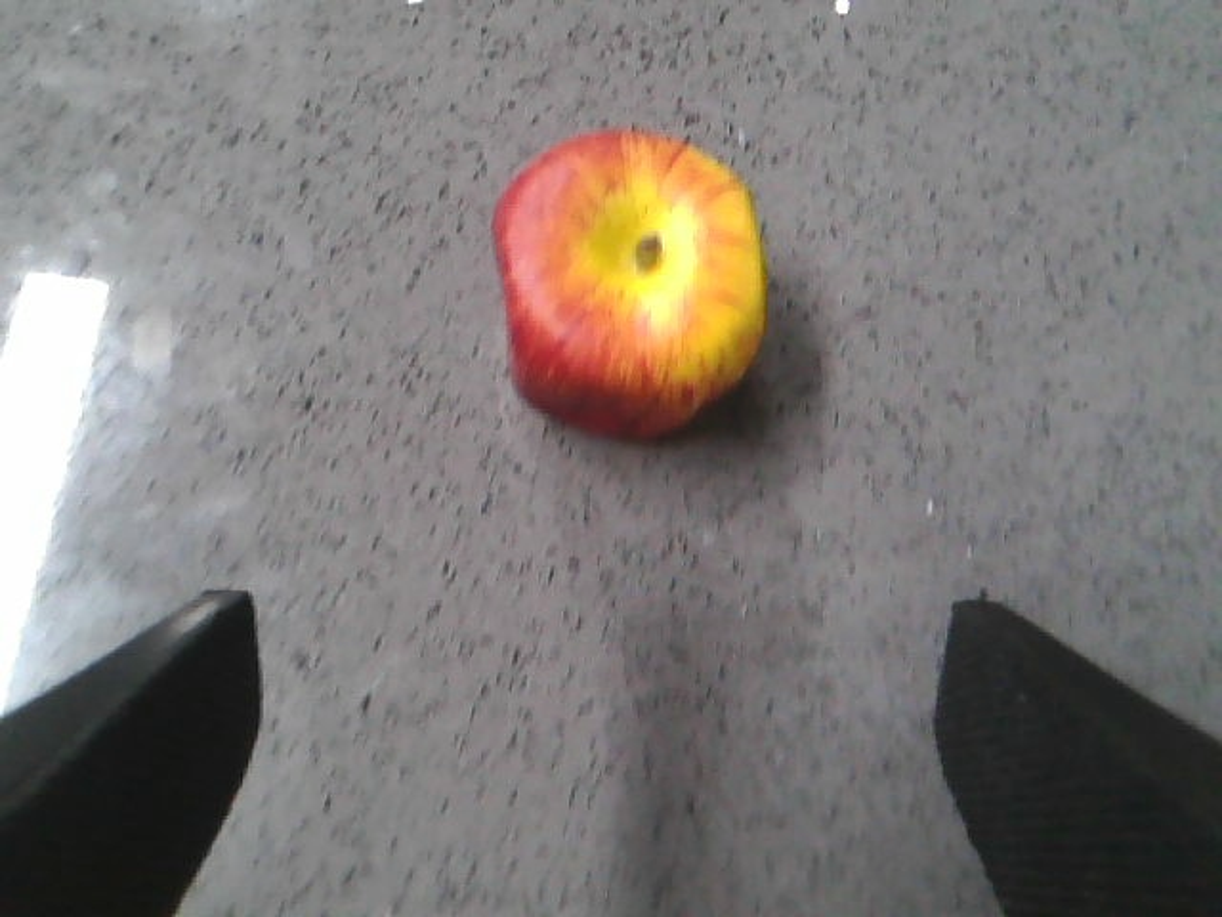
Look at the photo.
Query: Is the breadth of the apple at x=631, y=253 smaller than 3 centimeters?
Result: No.
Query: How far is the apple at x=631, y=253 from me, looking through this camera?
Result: 214 millimeters.
